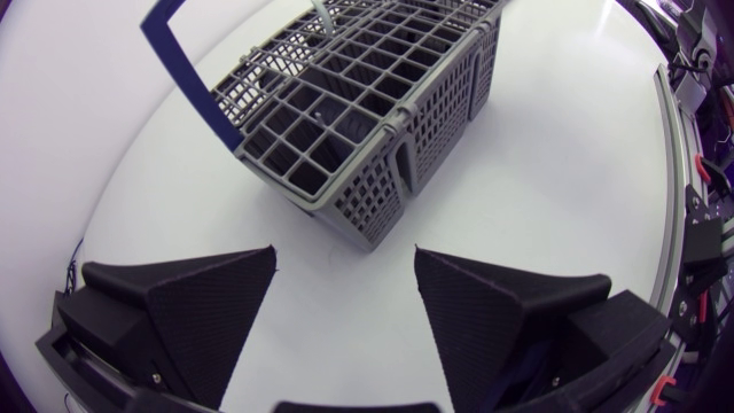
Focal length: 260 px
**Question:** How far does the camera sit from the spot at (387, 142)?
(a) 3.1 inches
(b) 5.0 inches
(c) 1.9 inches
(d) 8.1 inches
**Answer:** (b)

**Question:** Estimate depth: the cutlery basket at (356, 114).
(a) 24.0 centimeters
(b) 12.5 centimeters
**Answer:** (b)

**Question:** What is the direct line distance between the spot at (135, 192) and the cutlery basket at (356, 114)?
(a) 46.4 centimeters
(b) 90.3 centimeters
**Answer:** (a)

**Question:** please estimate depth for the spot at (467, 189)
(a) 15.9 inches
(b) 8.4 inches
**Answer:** (b)

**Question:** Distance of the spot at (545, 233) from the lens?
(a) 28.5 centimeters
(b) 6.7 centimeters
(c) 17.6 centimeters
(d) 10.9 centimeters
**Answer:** (c)

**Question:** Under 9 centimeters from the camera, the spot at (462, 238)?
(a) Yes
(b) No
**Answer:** (b)

